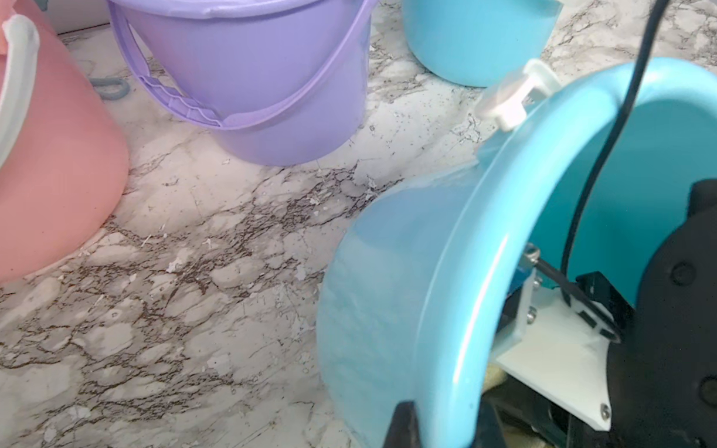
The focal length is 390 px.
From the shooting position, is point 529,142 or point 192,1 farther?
point 192,1

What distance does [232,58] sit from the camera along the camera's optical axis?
0.26 m

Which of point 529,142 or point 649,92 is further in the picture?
point 649,92

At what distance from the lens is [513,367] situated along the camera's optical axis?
0.475 feet

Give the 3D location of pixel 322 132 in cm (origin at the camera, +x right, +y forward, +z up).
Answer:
(-2.8, 34.6, 7.4)

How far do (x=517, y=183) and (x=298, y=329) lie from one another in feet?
0.87

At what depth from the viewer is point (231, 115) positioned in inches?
12.16

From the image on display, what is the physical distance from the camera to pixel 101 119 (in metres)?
0.34

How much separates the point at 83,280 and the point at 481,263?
0.36 meters

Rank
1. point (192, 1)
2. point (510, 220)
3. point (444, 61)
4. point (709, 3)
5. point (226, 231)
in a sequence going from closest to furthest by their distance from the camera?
point (510, 220), point (192, 1), point (226, 231), point (444, 61), point (709, 3)

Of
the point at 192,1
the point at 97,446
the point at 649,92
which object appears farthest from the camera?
the point at 97,446

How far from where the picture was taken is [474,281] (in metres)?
0.08

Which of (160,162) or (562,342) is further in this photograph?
(160,162)

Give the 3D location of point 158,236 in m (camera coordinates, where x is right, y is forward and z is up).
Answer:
(-0.159, 0.365, -0.007)

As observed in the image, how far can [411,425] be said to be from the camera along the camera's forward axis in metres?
0.08

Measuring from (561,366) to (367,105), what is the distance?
32.4 cm

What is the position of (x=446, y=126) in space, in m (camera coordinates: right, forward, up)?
(0.093, 0.397, 0.095)

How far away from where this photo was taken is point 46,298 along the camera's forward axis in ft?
1.15

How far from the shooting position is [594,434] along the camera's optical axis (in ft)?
0.51

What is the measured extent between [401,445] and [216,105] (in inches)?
10.96

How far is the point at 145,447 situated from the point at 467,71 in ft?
1.27

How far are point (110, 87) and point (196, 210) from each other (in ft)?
0.56

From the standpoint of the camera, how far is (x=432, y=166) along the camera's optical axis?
0.38 metres
